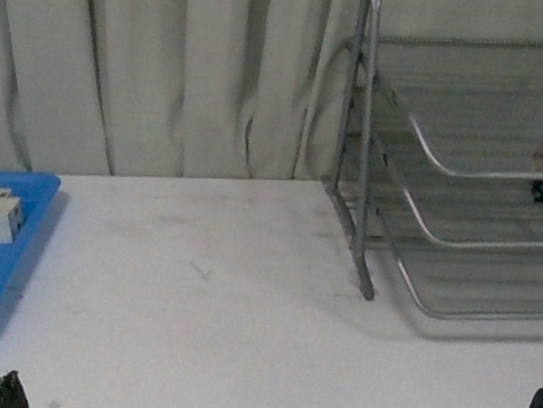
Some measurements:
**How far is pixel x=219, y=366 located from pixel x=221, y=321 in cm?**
5.9 centimetres

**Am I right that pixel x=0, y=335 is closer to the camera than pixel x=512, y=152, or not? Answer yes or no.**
Yes

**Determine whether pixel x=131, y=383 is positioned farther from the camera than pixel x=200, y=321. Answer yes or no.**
No

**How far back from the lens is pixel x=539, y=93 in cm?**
74.2 centimetres

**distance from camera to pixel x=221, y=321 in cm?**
54.2 centimetres

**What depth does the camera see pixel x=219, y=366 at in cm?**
48.9 centimetres

